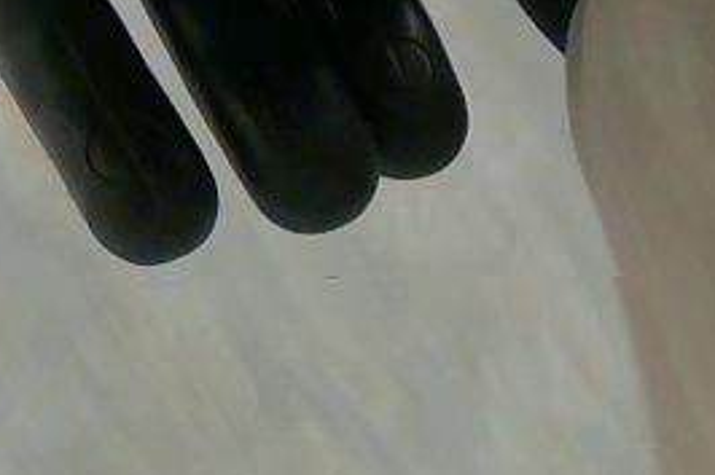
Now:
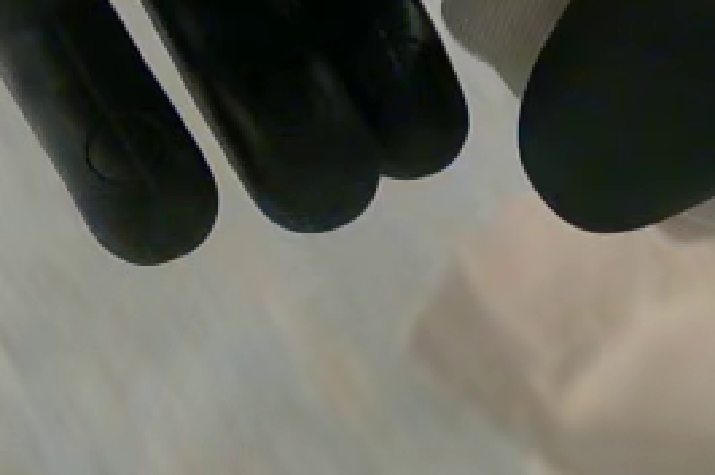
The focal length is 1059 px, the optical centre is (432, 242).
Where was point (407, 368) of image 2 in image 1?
hidden
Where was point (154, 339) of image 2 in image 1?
out of view
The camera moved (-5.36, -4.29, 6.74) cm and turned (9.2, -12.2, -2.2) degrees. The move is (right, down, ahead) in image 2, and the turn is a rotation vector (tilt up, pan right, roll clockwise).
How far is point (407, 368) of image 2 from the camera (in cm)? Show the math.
Match in image 1: hidden, so can't triangulate
Depth by eye ~ 59.1 cm
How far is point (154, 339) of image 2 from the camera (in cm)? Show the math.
Match in image 1: out of view, so can't triangulate
Depth by eye ~ 60.5 cm
